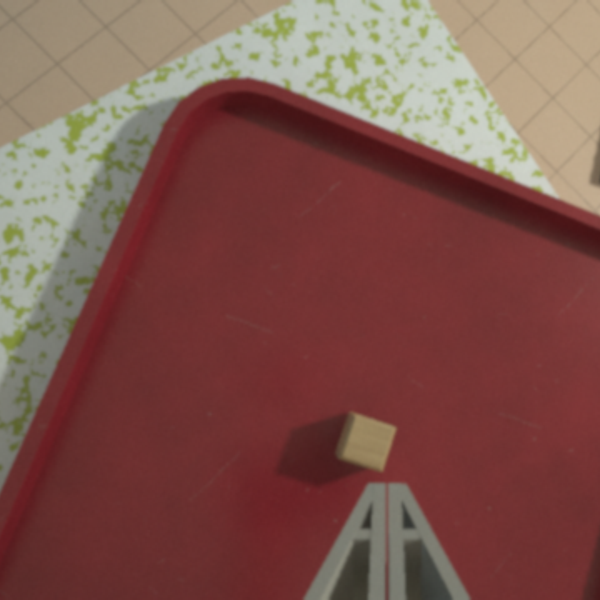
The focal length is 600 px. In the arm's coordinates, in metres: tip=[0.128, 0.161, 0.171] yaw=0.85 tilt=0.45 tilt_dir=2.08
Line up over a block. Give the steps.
Block: pixel (365, 442)
Where the gripper would land: (346, 457)
Gap right in the image ≈ 0.006 m
Gap up in the image ≈ 0.010 m
Image right, in the arm's axes = (cos(yaw), sin(yaw)) = (cos(0.85), sin(0.85)) = (0.660, 0.751)
Image up, in the arm's axes = (-sin(yaw), cos(yaw)) = (-0.751, 0.660)
Move = gap right × image right + gap up × image up = 0.006 × (0.660, 0.751) + 0.010 × (-0.751, 0.660) = (-0.004, 0.011) m
Goal = tip + move = (0.128, 0.161) + (-0.004, 0.011) = (0.124, 0.172) m
Length of the move = √((-0.004)² + 0.011²) = 0.012 m
Lined up to begin with (within 0.02 m)? 0.012 < 0.02, so yes
